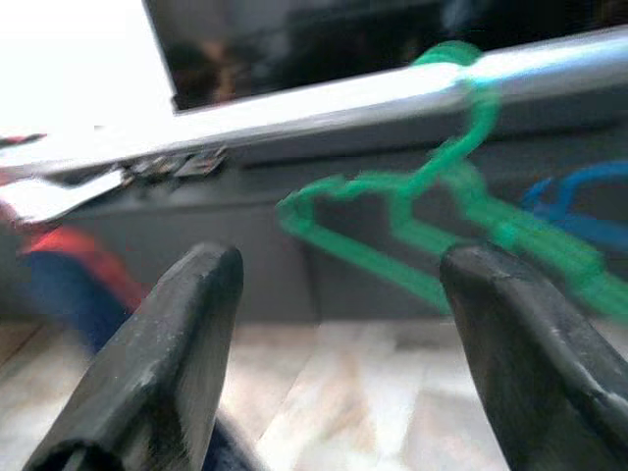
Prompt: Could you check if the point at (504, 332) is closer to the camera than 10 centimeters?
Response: yes

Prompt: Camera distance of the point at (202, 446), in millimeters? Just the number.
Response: 71

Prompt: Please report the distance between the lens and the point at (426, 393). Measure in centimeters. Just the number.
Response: 92.4

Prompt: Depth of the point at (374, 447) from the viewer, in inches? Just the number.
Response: 33.1

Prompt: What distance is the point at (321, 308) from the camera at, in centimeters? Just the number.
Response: 87.3

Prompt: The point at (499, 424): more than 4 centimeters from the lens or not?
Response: yes

